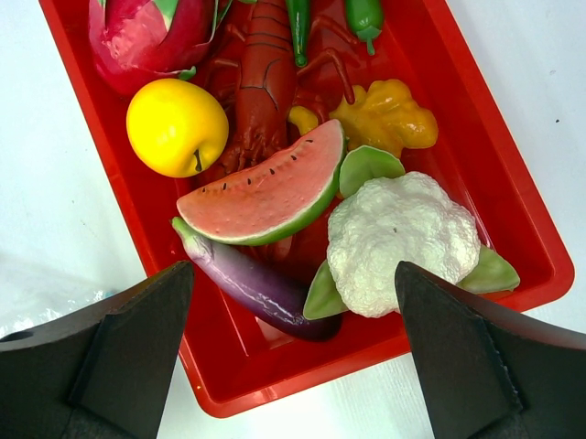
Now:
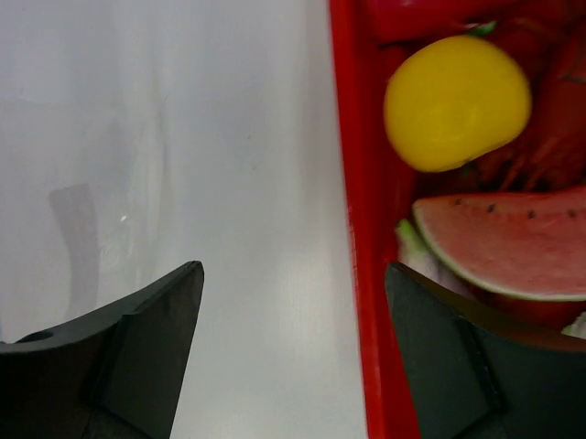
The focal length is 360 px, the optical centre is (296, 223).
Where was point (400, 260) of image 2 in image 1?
[184, 247]
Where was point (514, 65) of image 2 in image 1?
[196, 87]
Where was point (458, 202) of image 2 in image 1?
[203, 191]
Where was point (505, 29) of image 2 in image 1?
[211, 69]
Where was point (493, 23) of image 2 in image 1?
[194, 68]
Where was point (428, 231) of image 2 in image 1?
[187, 218]
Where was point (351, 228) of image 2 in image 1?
[130, 234]
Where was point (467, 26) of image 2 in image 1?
[171, 73]
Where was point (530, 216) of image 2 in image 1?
[248, 182]
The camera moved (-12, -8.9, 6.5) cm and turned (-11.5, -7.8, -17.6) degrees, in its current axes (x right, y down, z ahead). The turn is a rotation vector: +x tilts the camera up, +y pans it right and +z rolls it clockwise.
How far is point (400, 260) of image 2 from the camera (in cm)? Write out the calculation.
In image 1: (184, 247)
Lens distortion: small
Corrected for the turn = (184, 247) rotated by (11.5, 7.8, 17.6) degrees = (243, 149)
Disparity in x = 243 - 400 = -157 px
Pixels from centre = 243 - 296 = -53 px
Depth = (focal length * move right - pixels from centre * move ahead) / disparity = (360 * (-12) - (-53) * 6.5) / (-157) = (-4320 - (-344.5)) / (-157) = -3975.5 / (-157) = 25.3 cm
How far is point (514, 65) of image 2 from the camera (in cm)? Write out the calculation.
In image 1: (196, 87)
Lens distortion: small
Corrected for the turn = (196, 87) rotated by (11.5, 7.8, 17.6) degrees = (299, -18)
Disparity in x = 299 - 514 = -215 px
Pixels from centre = 299 - 296 = 3 px
Depth = (focal length * move right - pixels from centre * move ahead) / disparity = (360 * (-12) - 3 * 6.5) / (-215) = (-4320 - 19.5) / (-215) = -4339.5 / (-215) = 20.2 cm
